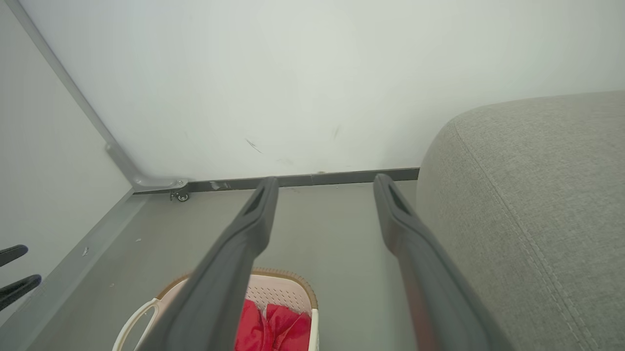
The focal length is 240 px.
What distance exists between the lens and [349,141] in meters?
0.726

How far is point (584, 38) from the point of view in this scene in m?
0.482

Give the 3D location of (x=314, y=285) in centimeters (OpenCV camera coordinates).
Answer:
(-0.1, 22.8, 58.2)

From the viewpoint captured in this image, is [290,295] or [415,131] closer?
[290,295]

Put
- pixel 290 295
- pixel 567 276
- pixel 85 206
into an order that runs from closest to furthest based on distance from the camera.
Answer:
pixel 567 276
pixel 290 295
pixel 85 206

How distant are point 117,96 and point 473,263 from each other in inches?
38.34

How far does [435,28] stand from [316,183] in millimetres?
527

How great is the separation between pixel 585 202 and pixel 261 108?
2.199 feet

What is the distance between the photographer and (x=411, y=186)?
767mm

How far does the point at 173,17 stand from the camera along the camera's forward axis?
1.868 feet

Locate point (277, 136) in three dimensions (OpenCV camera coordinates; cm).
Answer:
(-11.4, -16.7, 74.6)

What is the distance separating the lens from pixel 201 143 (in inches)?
31.50

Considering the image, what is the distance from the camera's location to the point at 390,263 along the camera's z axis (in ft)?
1.948

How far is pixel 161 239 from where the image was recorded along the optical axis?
0.778 meters

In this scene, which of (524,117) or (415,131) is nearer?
(524,117)

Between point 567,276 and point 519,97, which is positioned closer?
point 567,276

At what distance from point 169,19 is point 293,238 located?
2.082ft

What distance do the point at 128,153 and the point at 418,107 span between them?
97.7 cm

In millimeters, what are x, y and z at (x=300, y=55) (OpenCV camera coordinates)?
(-35, -329, 591)

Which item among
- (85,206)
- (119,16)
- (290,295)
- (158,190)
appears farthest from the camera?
(158,190)

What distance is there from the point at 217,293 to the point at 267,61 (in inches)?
25.75

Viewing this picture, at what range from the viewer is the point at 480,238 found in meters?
0.263

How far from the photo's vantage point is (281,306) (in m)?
0.495
